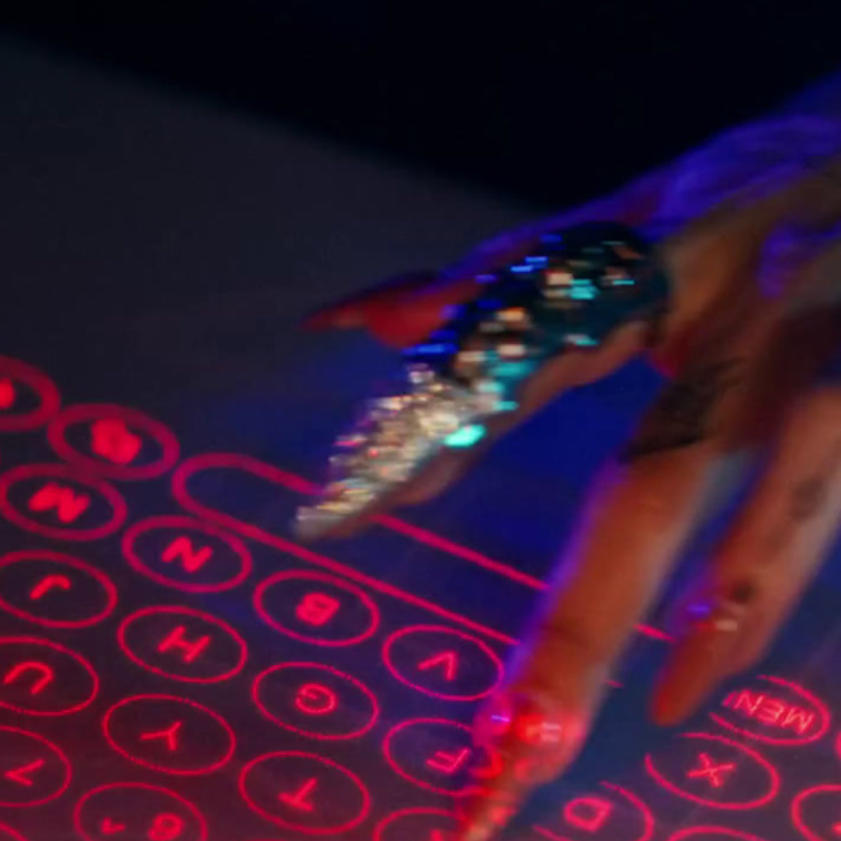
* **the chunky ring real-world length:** 6.0 cm
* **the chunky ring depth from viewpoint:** 43.8 cm
